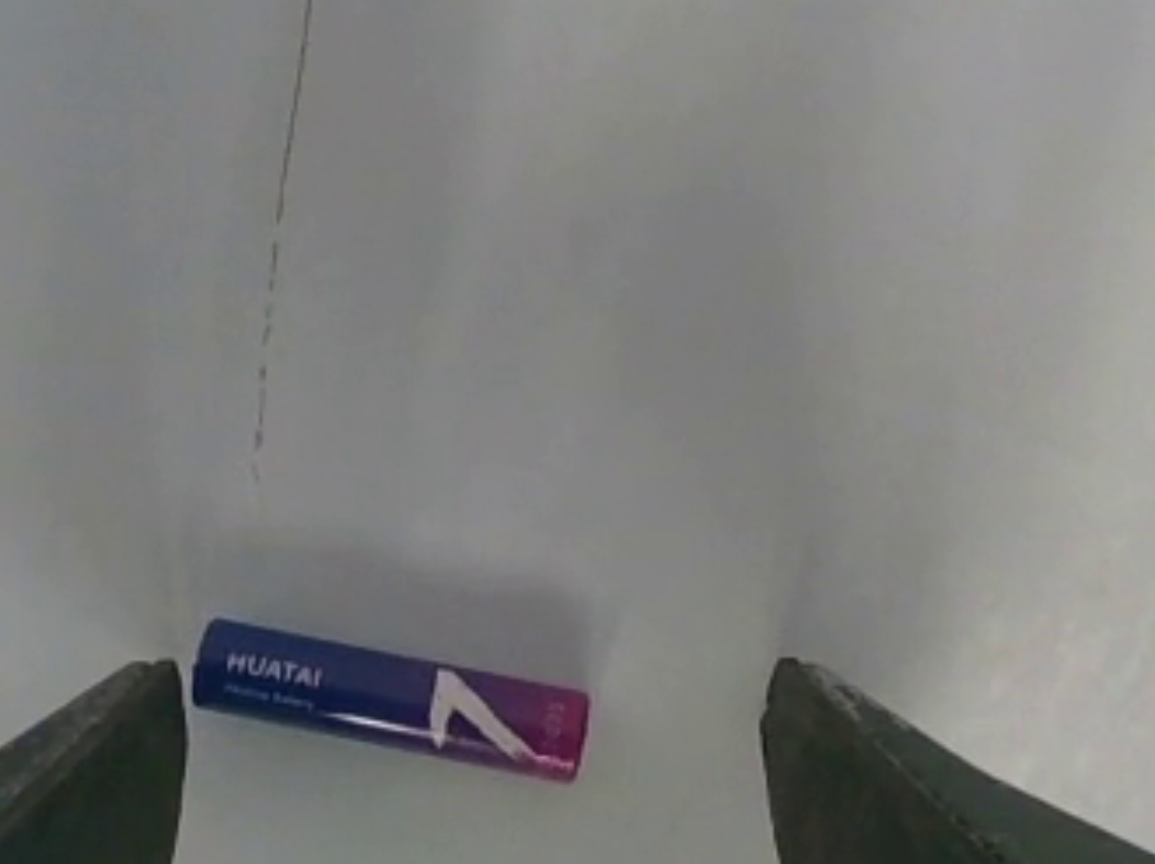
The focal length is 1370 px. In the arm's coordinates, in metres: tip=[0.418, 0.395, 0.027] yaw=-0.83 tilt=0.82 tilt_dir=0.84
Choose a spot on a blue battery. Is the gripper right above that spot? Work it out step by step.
Blue battery: at (393, 697)
Going straight down, the gripper lands at: (469, 695)
Error right in the picture ≈ -0.008 m
Error up in the picture ≈ 0.000 m
Picture right, in the arm's axes = (cos(yaw), sin(yaw)) = (cos(-0.83), sin(-0.83)) = (0.675, -0.738)
Picture up, in the arm's axes = (-sin(yaw), cos(yaw)) = (0.738, 0.675)
Move = error right × picture right + error up × picture up = -0.008 × (0.675, -0.738) + 0.000 × (0.738, 0.675) = (-0.005, 0.006) m
New position = tip + move = (0.418, 0.395) + (-0.005, 0.006) = (0.413, 0.401) m
Length of the move = √((-0.005)² + 0.006²) = 0.008 m
Lined up (within 0.02 m)? 0.008 < 0.02, so yes
